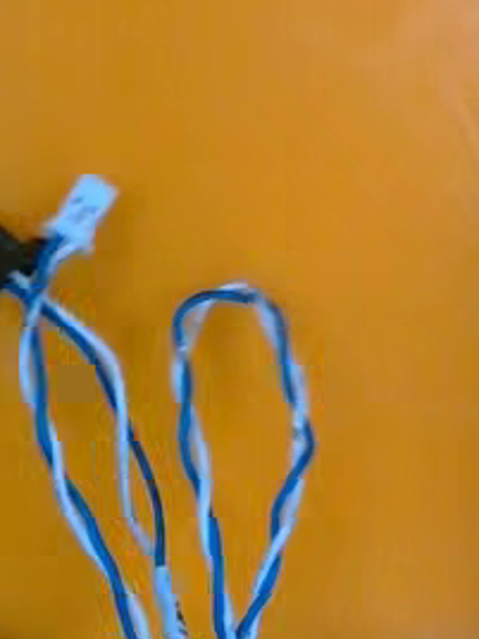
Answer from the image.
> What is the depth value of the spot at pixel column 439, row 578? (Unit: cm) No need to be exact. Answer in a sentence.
The range from the camera to the spot at pixel column 439, row 578 is 13 cm.
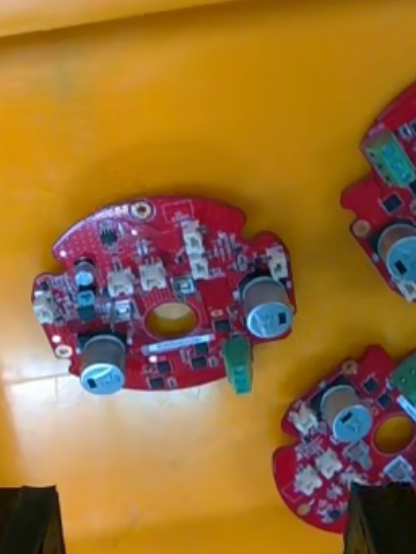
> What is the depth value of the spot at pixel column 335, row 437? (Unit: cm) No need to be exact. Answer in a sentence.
The range from the camera to the spot at pixel column 335, row 437 is 27 cm.
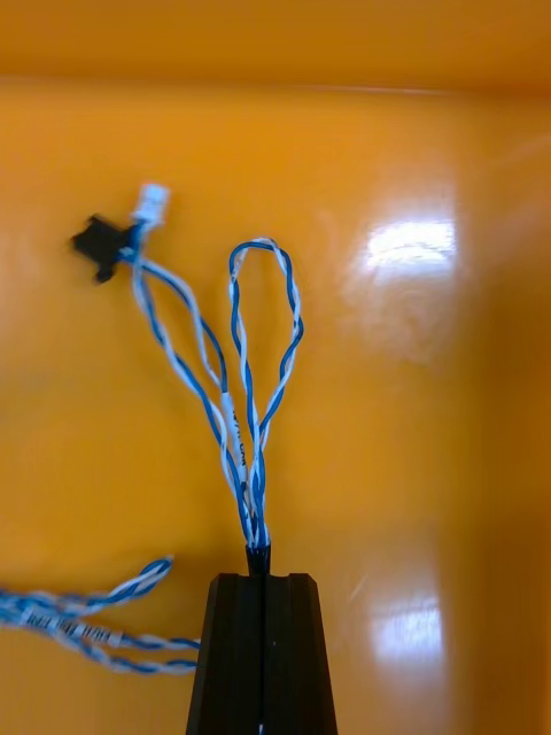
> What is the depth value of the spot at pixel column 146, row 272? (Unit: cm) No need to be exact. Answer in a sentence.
The range from the camera to the spot at pixel column 146, row 272 is 10 cm.
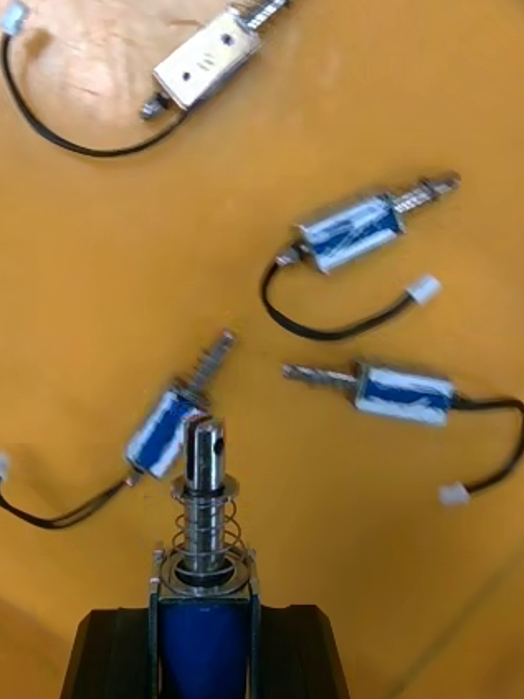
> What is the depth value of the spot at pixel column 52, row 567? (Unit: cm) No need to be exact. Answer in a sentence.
The range from the camera to the spot at pixel column 52, row 567 is 23 cm.
